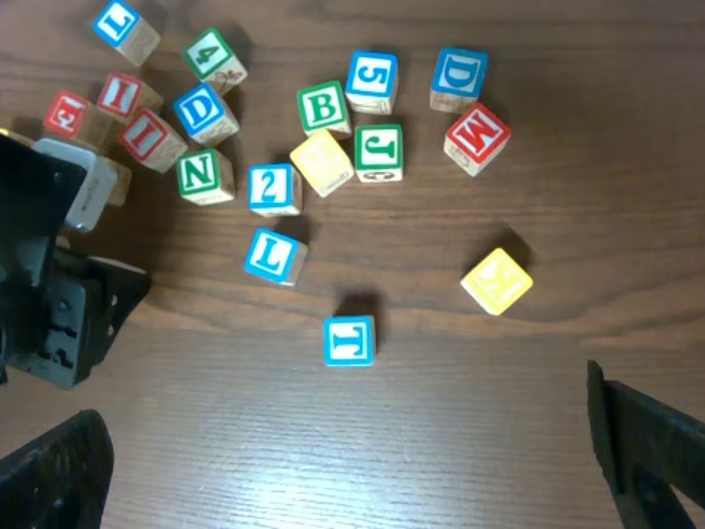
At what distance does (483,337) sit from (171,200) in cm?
24.9

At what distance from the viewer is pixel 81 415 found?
0.289 ft

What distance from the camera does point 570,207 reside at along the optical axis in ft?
1.05

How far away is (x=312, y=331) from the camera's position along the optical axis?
33.6 centimetres

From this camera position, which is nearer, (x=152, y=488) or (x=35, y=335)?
(x=35, y=335)

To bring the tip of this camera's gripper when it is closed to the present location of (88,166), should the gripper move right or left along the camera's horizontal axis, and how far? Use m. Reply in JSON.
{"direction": "left", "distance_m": 0.140}

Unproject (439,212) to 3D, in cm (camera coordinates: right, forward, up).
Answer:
(6.0, 33.1, 3.6)

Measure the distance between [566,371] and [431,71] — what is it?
0.22 meters

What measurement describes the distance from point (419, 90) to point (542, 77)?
0.275ft

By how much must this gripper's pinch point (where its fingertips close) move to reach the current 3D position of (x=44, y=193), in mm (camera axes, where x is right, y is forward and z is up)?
(-160, 151, 72)

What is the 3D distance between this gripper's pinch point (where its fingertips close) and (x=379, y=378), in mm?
238

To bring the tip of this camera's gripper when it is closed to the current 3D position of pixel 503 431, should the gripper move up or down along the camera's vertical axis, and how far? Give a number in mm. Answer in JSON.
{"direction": "down", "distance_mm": 74}

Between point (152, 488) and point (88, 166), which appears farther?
point (152, 488)

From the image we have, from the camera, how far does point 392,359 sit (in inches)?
12.88

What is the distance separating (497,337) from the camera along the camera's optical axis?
0.32 m

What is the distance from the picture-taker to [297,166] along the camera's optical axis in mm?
318

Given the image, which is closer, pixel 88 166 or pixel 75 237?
pixel 88 166

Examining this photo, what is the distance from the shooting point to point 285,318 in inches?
13.36

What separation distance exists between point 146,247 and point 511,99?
28.8cm

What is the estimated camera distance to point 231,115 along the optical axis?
34.6 centimetres

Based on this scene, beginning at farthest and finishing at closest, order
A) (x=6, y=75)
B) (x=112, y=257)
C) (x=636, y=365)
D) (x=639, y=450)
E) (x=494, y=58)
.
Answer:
(x=6, y=75)
(x=112, y=257)
(x=494, y=58)
(x=636, y=365)
(x=639, y=450)

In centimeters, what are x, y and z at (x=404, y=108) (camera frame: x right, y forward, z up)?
(3.7, 34.1, 11.2)

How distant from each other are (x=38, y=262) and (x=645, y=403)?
270 mm

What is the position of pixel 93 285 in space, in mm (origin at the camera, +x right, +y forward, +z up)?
(-143, 257, -12)

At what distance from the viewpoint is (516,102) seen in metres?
0.33

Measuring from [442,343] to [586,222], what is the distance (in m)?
0.12

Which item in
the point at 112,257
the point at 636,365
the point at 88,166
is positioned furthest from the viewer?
the point at 112,257
